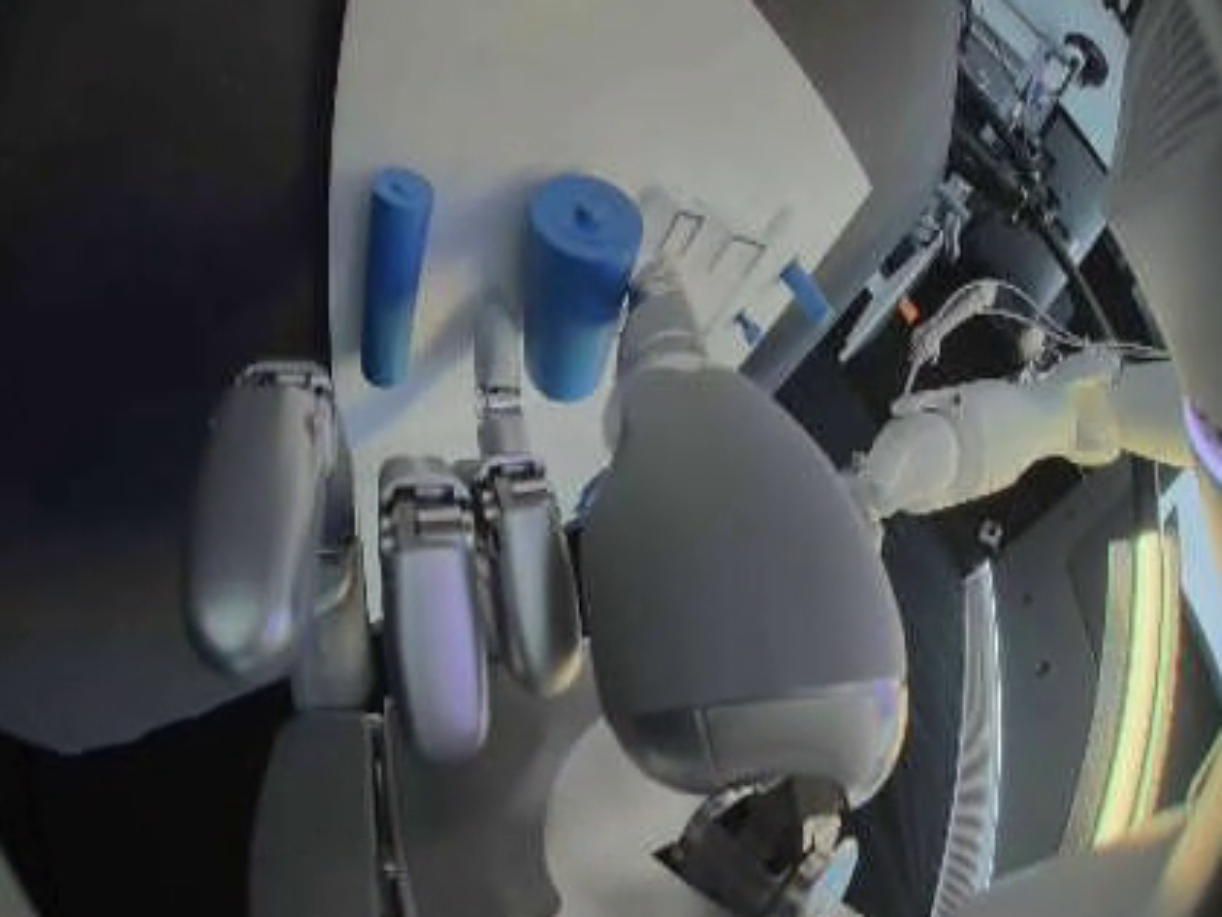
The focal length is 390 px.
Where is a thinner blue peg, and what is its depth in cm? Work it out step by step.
Position in the image: (394, 278)
Endpoints: (375, 384), (406, 171)
Size in the image = sqrt((406 - 375)**2 + (384 - 171)**2) = 215 px
Real size ~ 4.7 cm
Distance from the camera = focal length * real size / size in the image = 390 * 4.7 / 215 = 8.5 cm
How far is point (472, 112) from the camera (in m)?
0.082
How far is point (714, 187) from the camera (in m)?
0.156
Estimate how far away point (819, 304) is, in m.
0.239
